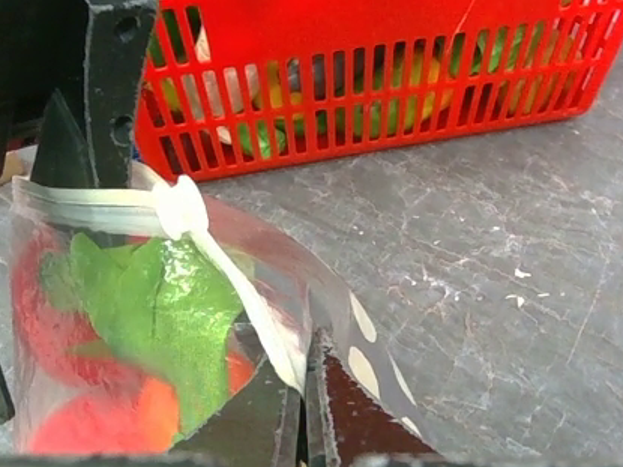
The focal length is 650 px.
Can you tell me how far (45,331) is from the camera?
22.7 cm

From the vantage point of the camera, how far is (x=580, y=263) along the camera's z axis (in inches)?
17.99

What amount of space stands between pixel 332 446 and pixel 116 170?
14.1cm

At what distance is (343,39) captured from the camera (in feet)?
1.485

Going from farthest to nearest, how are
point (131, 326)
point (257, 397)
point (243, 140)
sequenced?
1. point (243, 140)
2. point (131, 326)
3. point (257, 397)

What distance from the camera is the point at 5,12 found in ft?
0.534

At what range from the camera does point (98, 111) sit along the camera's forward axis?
0.185 meters

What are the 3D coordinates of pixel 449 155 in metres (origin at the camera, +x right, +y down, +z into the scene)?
(0.116, -0.065, 0.547)

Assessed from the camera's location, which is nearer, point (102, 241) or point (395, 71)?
point (102, 241)

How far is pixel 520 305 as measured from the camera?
0.432 meters

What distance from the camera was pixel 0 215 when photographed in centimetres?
52.1

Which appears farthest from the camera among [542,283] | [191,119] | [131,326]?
[191,119]

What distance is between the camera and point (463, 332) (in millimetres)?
420

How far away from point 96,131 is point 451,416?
27.5 cm

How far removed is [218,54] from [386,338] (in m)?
0.219

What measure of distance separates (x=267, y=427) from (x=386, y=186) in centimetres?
44.5

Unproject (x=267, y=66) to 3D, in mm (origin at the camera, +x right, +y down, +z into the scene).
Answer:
(-31, -117, 464)

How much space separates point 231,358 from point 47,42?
102 millimetres

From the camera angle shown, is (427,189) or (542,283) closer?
(542,283)

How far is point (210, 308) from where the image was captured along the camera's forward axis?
0.165 metres

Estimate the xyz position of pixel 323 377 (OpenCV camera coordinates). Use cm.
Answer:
(0.2, 2.4, 10.7)

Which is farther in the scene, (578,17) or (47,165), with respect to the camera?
(578,17)

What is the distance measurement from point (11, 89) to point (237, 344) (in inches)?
4.03
